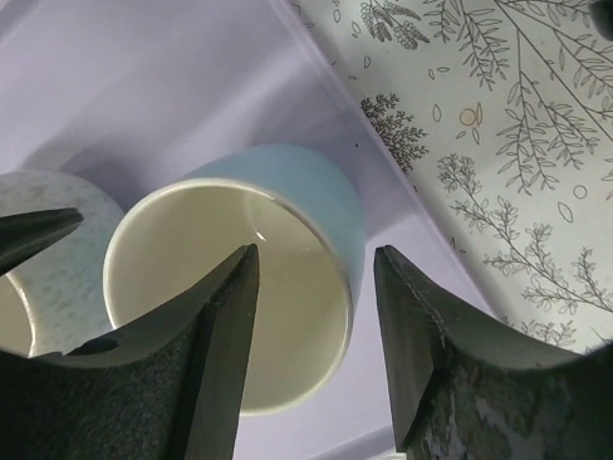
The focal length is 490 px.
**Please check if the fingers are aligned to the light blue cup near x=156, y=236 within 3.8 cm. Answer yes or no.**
no

